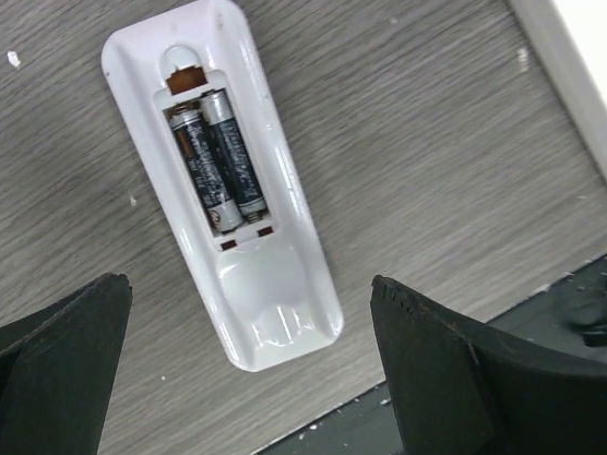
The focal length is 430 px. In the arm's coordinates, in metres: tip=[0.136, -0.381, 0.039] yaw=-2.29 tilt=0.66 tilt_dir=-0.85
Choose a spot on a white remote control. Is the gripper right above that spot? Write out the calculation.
White remote control: at (275, 301)
Spot straight below the gripper: (247, 280)
Offset right in the picture ≈ 0.011 m
Offset up in the picture ≈ -0.009 m
Picture right, in the arm's axes = (cos(yaw), sin(yaw)) = (cos(-2.29), sin(-2.29)) = (-0.659, -0.752)
Picture up, in the arm's axes = (-sin(yaw), cos(yaw)) = (0.752, -0.659)
Move = offset right × picture right + offset up × picture up = 0.011 × (-0.659, -0.752) + (-0.009) × (0.752, -0.659) = (-0.014, -0.002) m
Goal = tip + move = (0.136, -0.381) + (-0.014, -0.002) = (0.122, -0.383) m
Distance to move = √((-0.014)² + (-0.002)²) = 0.014 m
Lined up (within 0.02 m)? 0.014 < 0.02, so yes
